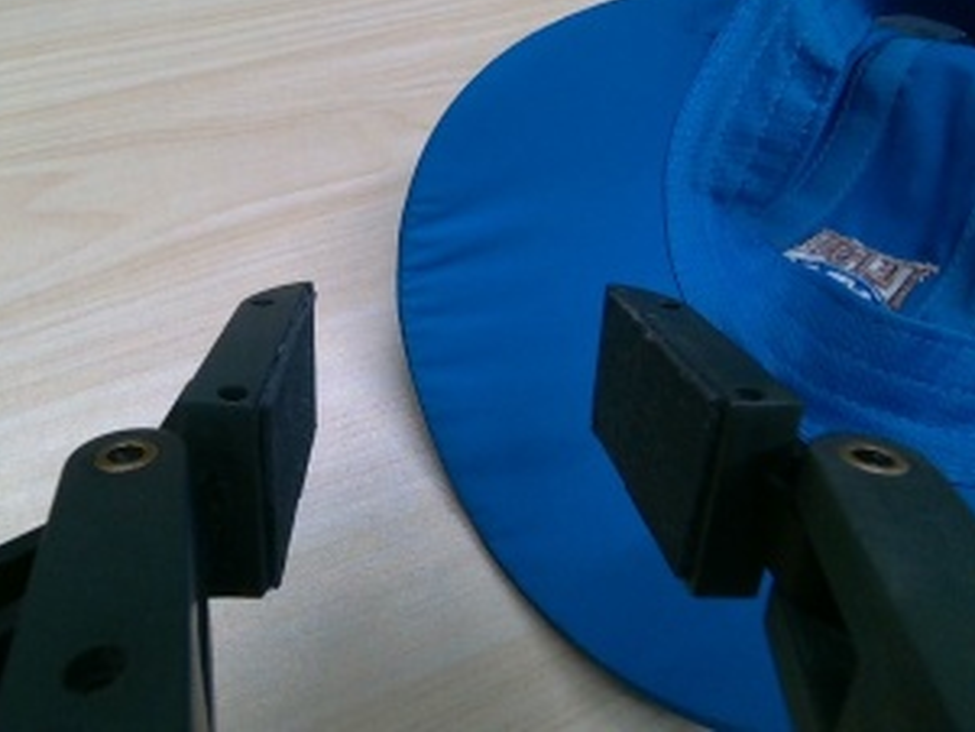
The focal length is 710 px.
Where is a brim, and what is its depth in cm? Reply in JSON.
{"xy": [532, 221], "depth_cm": 16.0}
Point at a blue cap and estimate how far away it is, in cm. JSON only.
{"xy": [785, 140], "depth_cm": 16.8}
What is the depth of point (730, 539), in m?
0.079
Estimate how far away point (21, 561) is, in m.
0.069
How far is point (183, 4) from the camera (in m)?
0.238
